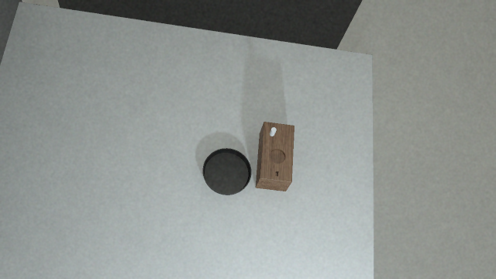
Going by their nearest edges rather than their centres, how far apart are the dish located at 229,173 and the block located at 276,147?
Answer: 1.2 cm.
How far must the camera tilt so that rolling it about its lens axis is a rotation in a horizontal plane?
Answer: 25 degrees.
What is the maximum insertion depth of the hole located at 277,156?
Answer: 0.8 cm.
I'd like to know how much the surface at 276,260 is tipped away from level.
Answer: 0 degrees.
